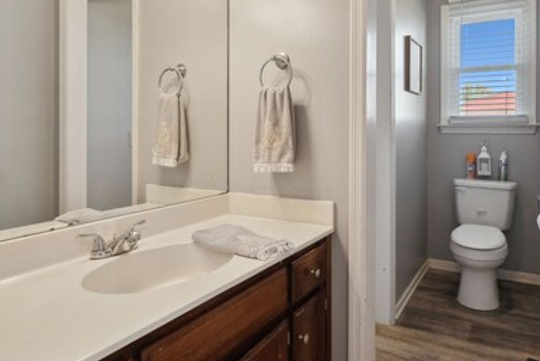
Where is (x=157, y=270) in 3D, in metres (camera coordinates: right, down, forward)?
(-0.37, 0.30, 1.36)

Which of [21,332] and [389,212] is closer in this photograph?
[21,332]

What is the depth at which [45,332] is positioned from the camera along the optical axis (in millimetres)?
829

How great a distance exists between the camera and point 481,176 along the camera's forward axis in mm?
2619

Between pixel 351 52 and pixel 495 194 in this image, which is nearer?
pixel 351 52

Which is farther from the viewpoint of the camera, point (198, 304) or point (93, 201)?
point (93, 201)

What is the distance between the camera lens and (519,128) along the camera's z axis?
2.44m

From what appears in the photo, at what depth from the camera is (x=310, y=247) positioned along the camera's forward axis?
138cm

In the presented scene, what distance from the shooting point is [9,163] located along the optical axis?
1.16 metres

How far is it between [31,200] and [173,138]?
1.82ft

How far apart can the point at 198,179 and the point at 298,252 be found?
25.5 inches

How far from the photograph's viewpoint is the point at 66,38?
47.6 inches

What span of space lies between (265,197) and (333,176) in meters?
0.36

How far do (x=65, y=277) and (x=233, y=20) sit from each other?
4.14 ft

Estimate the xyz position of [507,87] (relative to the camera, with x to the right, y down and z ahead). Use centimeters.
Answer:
(191, -74, 249)

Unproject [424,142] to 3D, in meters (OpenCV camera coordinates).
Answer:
(1.33, -0.33, 2.82)

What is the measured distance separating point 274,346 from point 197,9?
141cm

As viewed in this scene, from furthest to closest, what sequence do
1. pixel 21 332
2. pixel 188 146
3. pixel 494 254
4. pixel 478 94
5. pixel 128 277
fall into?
1. pixel 478 94
2. pixel 494 254
3. pixel 188 146
4. pixel 128 277
5. pixel 21 332

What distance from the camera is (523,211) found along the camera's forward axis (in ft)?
8.25

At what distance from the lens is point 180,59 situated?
1577 millimetres

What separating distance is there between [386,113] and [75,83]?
5.23 feet

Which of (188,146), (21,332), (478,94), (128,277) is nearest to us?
(21,332)

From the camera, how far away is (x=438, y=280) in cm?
279
